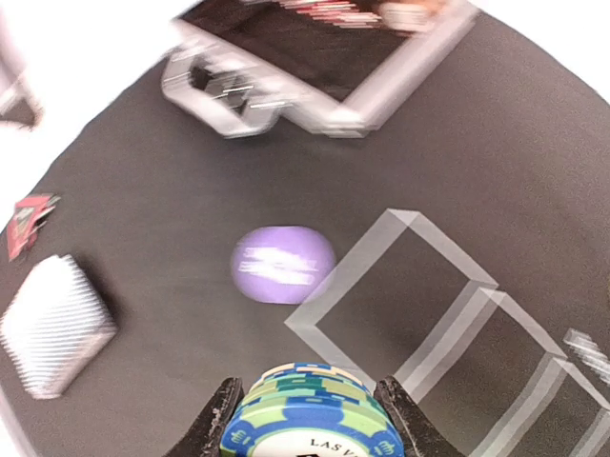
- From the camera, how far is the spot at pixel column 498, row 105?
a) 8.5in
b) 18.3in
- a) 8.5in
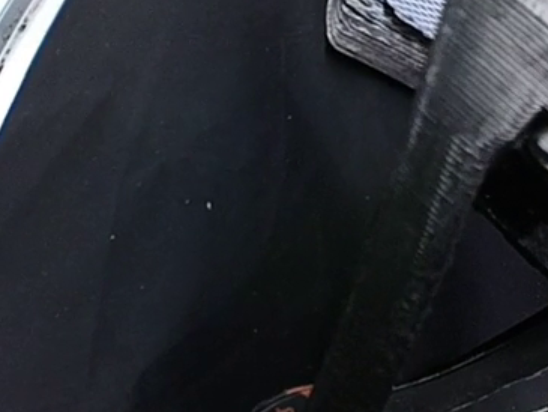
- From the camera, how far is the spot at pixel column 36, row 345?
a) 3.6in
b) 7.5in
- a) 3.6in
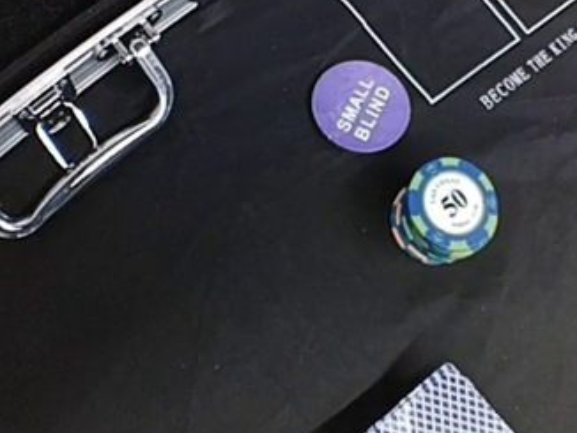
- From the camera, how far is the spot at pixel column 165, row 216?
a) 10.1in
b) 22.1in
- a) 10.1in
